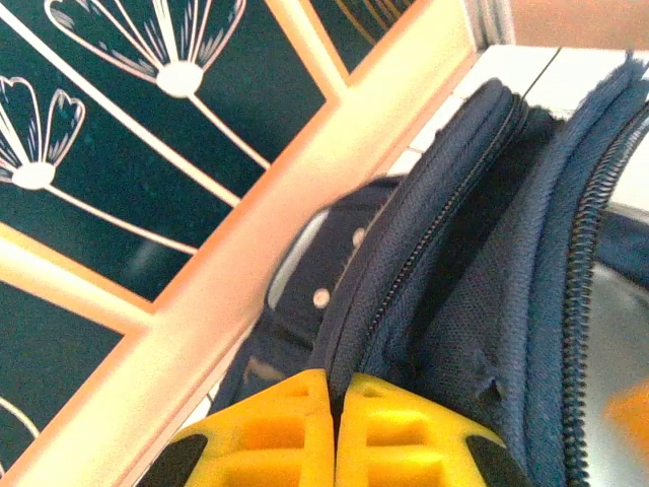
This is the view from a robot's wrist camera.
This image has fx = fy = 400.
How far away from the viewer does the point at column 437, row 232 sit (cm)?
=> around 9.3 cm
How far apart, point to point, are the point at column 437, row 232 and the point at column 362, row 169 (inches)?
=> around 18.4 in
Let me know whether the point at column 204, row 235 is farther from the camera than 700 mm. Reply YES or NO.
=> NO
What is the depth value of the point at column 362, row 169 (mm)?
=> around 549 mm
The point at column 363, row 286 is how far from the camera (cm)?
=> around 8.8 cm
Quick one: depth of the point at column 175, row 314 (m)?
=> around 0.456 m
